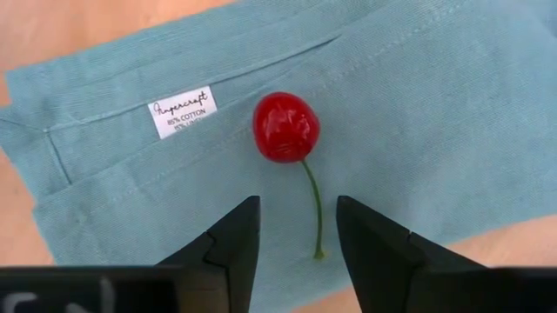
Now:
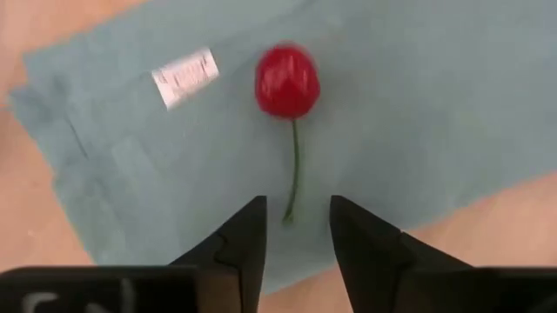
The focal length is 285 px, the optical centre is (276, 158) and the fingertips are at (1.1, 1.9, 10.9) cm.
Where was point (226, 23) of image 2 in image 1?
[228, 61]
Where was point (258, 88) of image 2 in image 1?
[256, 131]
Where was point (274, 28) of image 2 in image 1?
[276, 71]
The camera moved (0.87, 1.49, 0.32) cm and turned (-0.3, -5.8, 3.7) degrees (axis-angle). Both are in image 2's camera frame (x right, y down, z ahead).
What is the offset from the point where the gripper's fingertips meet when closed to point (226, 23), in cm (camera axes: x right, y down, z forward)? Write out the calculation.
In image 1: (228, 61)
Lens distortion: small
Corrected for the turn = (228, 61) rotated by (0.3, 5.8, -3.7) degrees = (251, 63)
Parallax in y = 63 − 23 = 40 px
Pixels from centre = 63 − 158 = -95 px
Depth = (focal length × move down − pixels from centre × move ahead) ÷ parallax = (285 × 1.49 − (-95) × 0.32) ÷ 40 = (424.65 − (-30.4)) ÷ 40 = 455.05 ÷ 40 = 11.4 cm
Right of the camera = (x − centre x) × depth ÷ focal length = (226 − 276) × 11.4 ÷ 285 = -2.0 cm
Down from the camera = (y − centre y) × depth ÷ focal length = (23 − 158) × 11.4 ÷ 285 = -5.4 cm
Offset = (right, down, depth) − fingertips = (-2.0, -5.4, 11.4) − (1.1, 1.9, 10.9) = (-3.1, -7.3, 0.5) cm
Between the fingers? no
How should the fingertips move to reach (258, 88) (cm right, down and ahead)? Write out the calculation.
In image 1: (256, 131)
Lens distortion: small
Corrected for the turn = (256, 131) rotated by (0.3, 5.8, -3.7) degrees = (283, 130)
Parallax in y = 130 − 88 = 42 px
Pixels from centre = 130 − 158 = -28 px
Depth = (focal length × move down − pixels from centre × move ahead) ÷ parallax = (285 × 1.49 − (-28) × 0.32) ÷ 42 = (424.65 − (-8.96)) ÷ 42 = 433.61 ÷ 42 = 10.3 cm
Right of the camera = (x − centre x) × depth ÷ focal length = (258 − 276) × 10.3 ÷ 285 = -0.7 cm
Down from the camera = (y − centre y) × depth ÷ focal length = (88 − 158) × 10.3 ÷ 285 = -2.5 cm
Offset = (right, down, depth) − fingertips = (-0.7, -2.5, 10.3) − (1.1, 1.9, 10.9) = (-1.8, -4.4, -0.6) cm
Between the fingers? no
